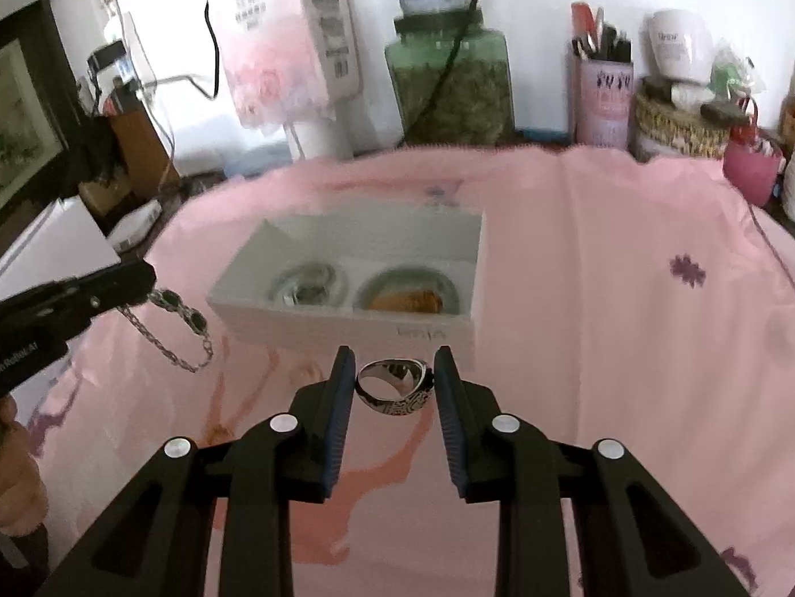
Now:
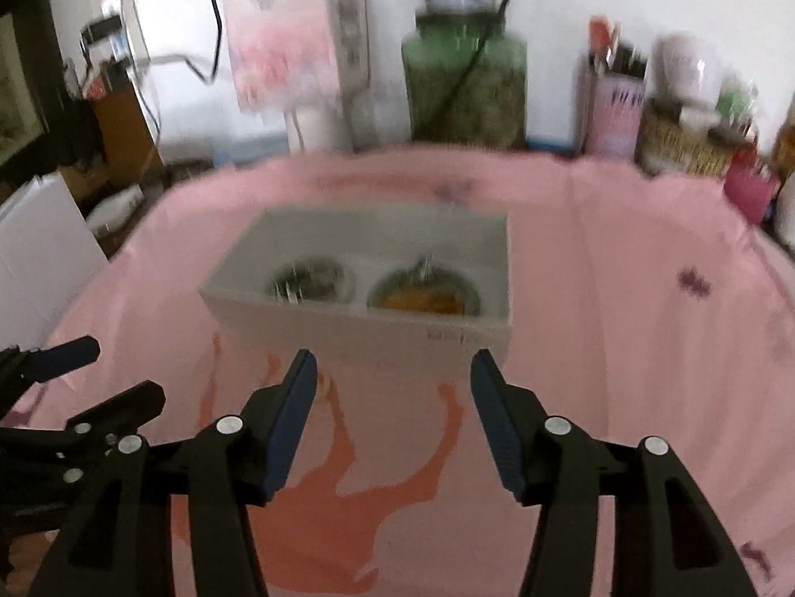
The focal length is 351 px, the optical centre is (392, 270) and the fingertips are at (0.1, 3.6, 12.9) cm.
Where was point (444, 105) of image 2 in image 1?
[429, 105]
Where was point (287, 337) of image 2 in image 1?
[286, 338]
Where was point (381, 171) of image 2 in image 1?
[371, 175]
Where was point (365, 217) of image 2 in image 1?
[355, 221]
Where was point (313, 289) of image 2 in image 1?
[307, 293]
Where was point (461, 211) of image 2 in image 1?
[437, 210]
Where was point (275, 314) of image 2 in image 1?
[275, 317]
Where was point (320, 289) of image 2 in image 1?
[313, 292]
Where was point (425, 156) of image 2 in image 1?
[412, 158]
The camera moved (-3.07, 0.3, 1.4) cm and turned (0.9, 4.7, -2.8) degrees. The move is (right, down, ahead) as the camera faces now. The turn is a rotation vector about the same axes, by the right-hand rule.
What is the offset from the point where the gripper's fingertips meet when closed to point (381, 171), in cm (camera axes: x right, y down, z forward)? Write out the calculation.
In image 1: (371, 175)
Lens distortion: small
With the camera's turn undone = (371, 175) rotated by (-0.9, -4.7, 2.8) degrees = (347, 179)
Disparity in x = 347 - 381 = -34 px
Pixels from centre = 347 - 392 = -45 px
Depth = (focal length * move right - pixels from centre * move ahead) / disparity = (351 * (-3.07) - (-45) * 1.4) / (-34) = (-1077.57 - (-63)) / (-34) = -1014.57 / (-34) = 29.8 cm
Right of the camera ~ -1.0 cm
Down from the camera ~ -8.6 cm
From the fingertips = (right, down, depth) - fingertips = (-1.0, -8.6, 29.8) - (0.1, 3.6, 12.9) = (-1.1, -12.2, 16.9) cm
Would closing now pinch that exact spot? no
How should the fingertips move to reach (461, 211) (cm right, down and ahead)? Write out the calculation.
In image 1: (437, 210)
Lens distortion: small
With the camera's turn undone = (437, 210) rotated by (-0.9, -4.7, 2.8) degrees = (411, 218)
Disparity in x = 411 - 461 = -50 px
Pixels from centre = 411 - 392 = 19 px
Depth = (focal length * move right - pixels from centre * move ahead) / disparity = (351 * (-3.07) - 19 * 1.4) / (-50) = (-1077.57 - 26.6) / (-50) = -1104.17 / (-50) = 22.1 cm
Right of the camera = (x - centre x) * depth / focal length = (461 - 392) * 22.1 / 351 = 4.3 cm
Down from the camera = (y - centre y) * depth / focal length = (211 - 270) * 22.1 / 351 = -3.7 cm
From the fingertips = (right, down, depth) - fingertips = (4.3, -3.7, 22.1) - (0.1, 3.6, 12.9) = (4.2, -7.3, 9.2) cm
Would closing now pinch that exact spot? no
